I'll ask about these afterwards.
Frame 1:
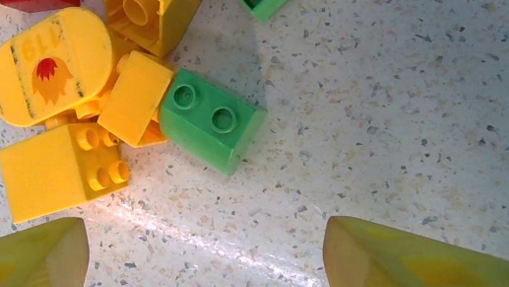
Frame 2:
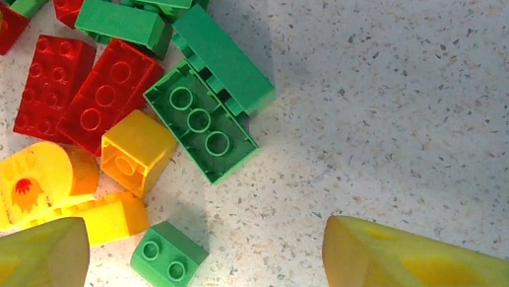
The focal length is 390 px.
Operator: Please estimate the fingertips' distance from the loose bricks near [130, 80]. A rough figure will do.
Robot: About 14 centimeters from the loose bricks near [130, 80].
